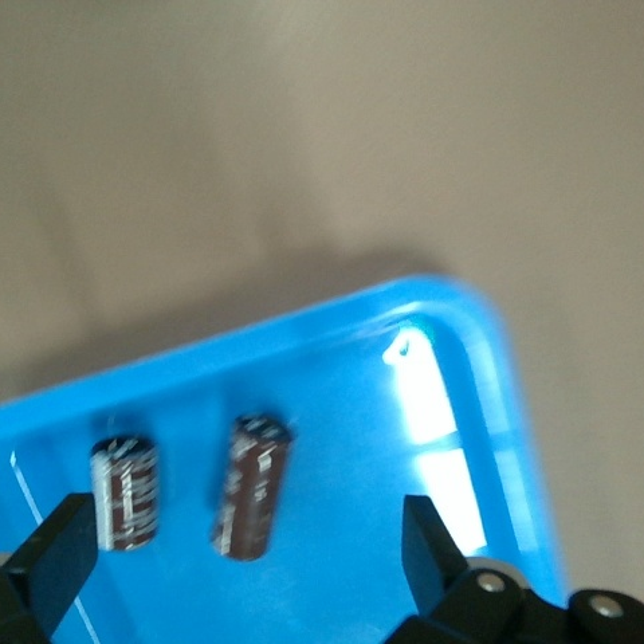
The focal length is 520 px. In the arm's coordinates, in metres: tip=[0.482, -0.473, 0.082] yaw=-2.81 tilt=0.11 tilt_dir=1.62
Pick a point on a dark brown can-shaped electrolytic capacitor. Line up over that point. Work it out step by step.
Dark brown can-shaped electrolytic capacitor: pixel (260, 442)
Spot straight below the gripper: (261, 450)
Error right in the image: about -0.001 m
Error up in the image: about 0.003 m
Image right, in the arm's axes = (cos(yaw), sin(yaw)) = (cos(-2.81), sin(-2.81)) = (-0.946, -0.326)
Image up, in the arm's axes = (-sin(yaw), cos(yaw)) = (0.326, -0.946)
Move = error right * image right + error up * image up = -0.001 * (-0.946, -0.326) + 0.003 * (0.326, -0.946) = (0.002, -0.003) m
Target = tip + move = (0.482, -0.473) + (0.002, -0.003) = (0.484, -0.476) m
Length of the move = sqrt(0.002^2 + (-0.003)^2) = 0.004 m
Lined up already (within 0.02 m)? 0.004 < 0.02, so yes
